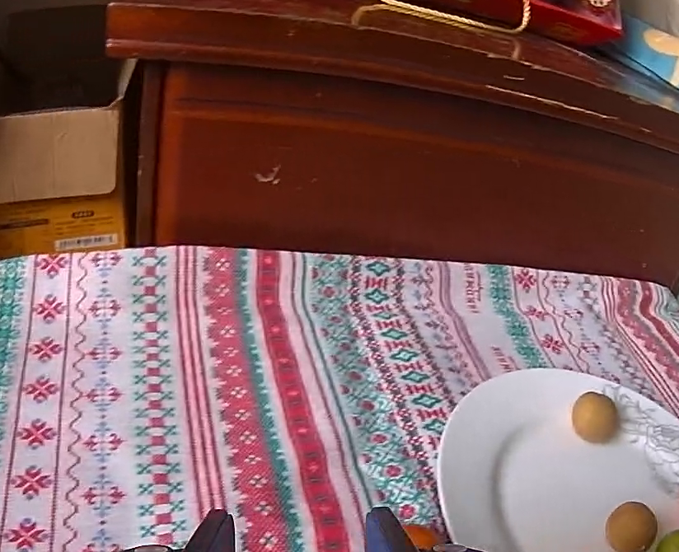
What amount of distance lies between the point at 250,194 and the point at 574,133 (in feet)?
0.700

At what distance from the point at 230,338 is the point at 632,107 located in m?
0.296

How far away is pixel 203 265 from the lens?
347mm

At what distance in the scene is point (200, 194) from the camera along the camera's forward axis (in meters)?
0.351

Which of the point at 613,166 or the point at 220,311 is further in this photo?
the point at 613,166

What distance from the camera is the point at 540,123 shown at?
0.372 meters

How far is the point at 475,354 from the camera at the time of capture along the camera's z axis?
0.362 metres

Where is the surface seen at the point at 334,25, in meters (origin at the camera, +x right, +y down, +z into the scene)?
(-0.001, -0.130, 0.301)

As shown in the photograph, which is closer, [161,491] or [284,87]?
[161,491]

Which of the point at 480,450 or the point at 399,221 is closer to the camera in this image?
the point at 480,450

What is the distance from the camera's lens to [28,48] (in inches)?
24.55

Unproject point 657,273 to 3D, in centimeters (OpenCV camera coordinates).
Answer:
(27.3, -1.1, 48.0)

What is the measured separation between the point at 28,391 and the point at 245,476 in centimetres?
11.6

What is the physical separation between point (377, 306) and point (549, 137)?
0.520 ft

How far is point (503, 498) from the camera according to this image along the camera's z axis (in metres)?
0.268

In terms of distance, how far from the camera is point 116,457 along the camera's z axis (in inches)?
9.81

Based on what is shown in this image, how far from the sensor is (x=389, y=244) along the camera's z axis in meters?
0.400

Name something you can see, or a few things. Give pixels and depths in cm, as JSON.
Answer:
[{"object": "dark wooden cabinet", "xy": [424, 154], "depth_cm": 36.9}, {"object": "round white plate", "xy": [498, 467], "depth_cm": 28.2}]
